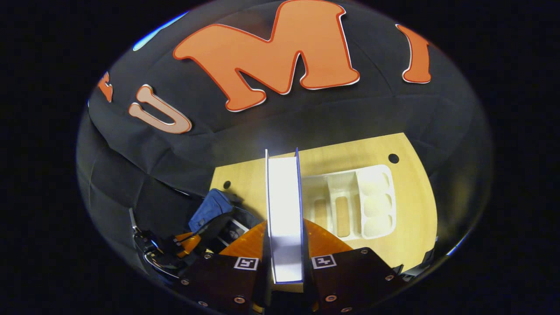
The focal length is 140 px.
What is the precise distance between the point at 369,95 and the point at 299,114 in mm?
233

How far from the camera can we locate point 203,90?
28.5 cm

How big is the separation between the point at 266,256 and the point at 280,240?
0.045 metres

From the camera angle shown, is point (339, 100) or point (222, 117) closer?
point (339, 100)

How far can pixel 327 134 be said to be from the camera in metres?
0.538

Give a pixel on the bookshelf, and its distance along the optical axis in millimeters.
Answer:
(372, 197), 313 millimeters

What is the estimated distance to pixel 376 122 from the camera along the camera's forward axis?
438 millimetres

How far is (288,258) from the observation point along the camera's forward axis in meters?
0.110

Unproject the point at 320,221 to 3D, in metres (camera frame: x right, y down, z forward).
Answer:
(0.145, 0.252, 0.468)

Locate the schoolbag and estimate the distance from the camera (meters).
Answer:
(210, 208), 0.534 meters

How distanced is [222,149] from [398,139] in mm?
867

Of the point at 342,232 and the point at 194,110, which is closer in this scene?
the point at 194,110

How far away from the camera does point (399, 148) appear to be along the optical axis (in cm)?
49.0

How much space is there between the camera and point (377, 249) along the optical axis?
1.048 feet

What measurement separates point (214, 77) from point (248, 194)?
1.911 ft

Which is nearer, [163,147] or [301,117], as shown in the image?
[301,117]

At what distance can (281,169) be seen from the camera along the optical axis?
0.144 m

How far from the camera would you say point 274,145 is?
61.9 centimetres

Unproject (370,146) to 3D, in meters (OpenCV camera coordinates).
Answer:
(0.414, -0.078, 0.561)
